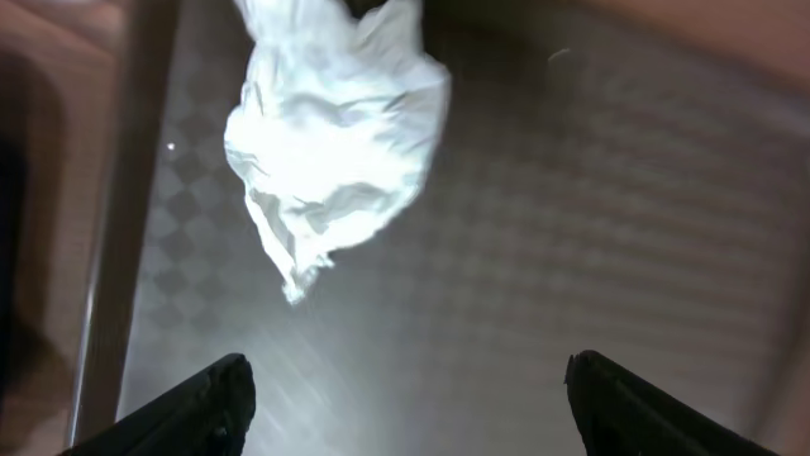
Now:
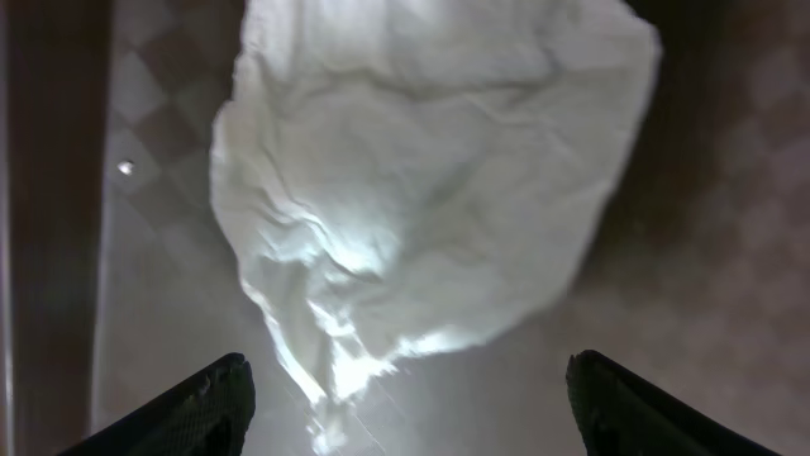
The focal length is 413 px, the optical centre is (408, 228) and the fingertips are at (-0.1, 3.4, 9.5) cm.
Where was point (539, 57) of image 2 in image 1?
[394, 85]
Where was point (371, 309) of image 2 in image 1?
[317, 218]
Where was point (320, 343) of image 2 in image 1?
[288, 237]
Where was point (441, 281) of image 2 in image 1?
[352, 203]
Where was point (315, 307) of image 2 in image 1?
[284, 218]
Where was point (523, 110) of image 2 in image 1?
[388, 111]
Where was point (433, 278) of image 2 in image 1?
[348, 202]
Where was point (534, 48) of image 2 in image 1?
[390, 81]
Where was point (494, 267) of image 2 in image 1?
[380, 193]
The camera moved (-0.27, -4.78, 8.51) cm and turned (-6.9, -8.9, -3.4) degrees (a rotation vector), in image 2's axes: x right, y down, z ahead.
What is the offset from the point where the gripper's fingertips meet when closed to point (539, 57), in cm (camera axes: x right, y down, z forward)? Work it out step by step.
In image 1: (394, 85)
Lens distortion: small
Corrected for the turn = (394, 85) rotated by (6.9, 8.9, 3.4) degrees = (470, 26)
Parallax in x = 470 − 539 = -69 px
Pixels from centre = 470 − 408 = 62 px
Depth = (focal length × move right − pixels from centre × move ahead) / parallax = (413 × (-0.27) − 62 × 8.51) / (-69) = (-111.51 − 527.62) / (-69) = -639.13 / (-69) = 9.3 cm
Right of the camera = (x − centre x) × depth / focal length = (539 − 408) × 9.3 / 413 = 2.9 cm
Down from the camera = (y − centre y) × depth / focal length = (57 − 228) × 9.3 / 413 = -3.9 cm
From the fingertips = (right, down, depth) − fingertips = (2.9, -3.9, 9.3) − (-0.1, 3.4, 9.5) = (3.0, -7.3, -0.2) cm
Between the fingers? no
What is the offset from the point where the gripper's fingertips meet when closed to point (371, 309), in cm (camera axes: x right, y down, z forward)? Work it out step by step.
In image 1: (317, 218)
Lens distortion: small
Corrected for the turn = (317, 218) rotated by (6.9, 8.9, 3.4) degrees = (384, 165)
Parallax in y = 165 − 309 = -144 px
Pixels from centre = 165 − 228 = -63 px
Depth = (focal length × move down − pixels from centre × move ahead) / parallax = (413 × (-4.78) − (-63) × 8.51) / (-144) = (-1974.14 − (-536.13)) / (-144) = -1438.01 / (-144) = 10.0 cm
Right of the camera = (x − centre x) × depth / focal length = (371 − 408) × 10.0 / 413 = -0.9 cm
Down from the camera = (y − centre y) × depth / focal length = (309 − 228) × 10.0 / 413 = 2.0 cm
From the fingertips = (right, down, depth) − fingertips = (-0.9, 2.0, 10.0) − (-0.1, 3.4, 9.5) = (-0.8, -1.4, 0.5) cm
Between the fingers? maybe
